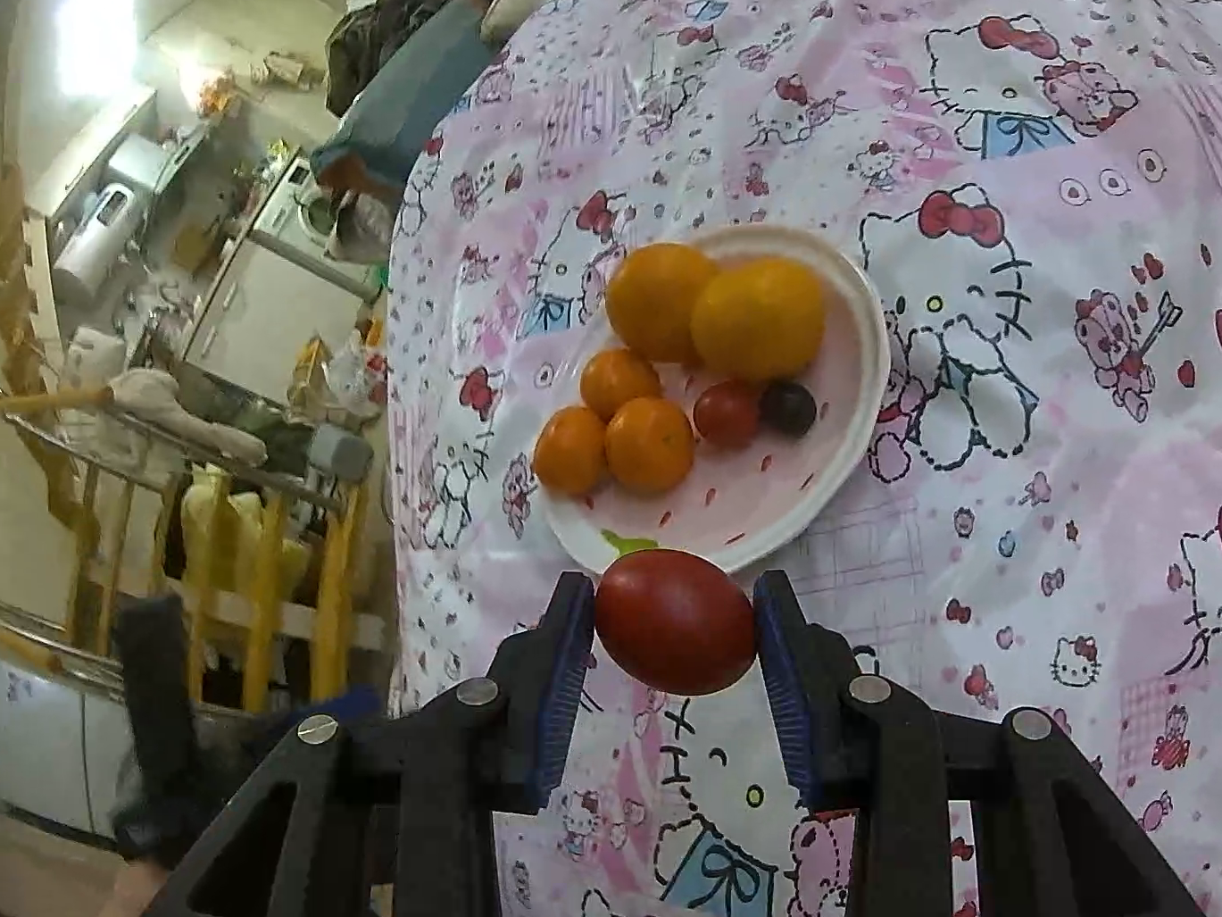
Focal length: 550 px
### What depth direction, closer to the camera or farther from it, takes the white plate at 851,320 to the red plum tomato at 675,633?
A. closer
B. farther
A.

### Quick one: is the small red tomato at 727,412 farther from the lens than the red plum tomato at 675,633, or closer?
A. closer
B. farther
B.

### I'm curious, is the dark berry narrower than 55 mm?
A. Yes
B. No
A.

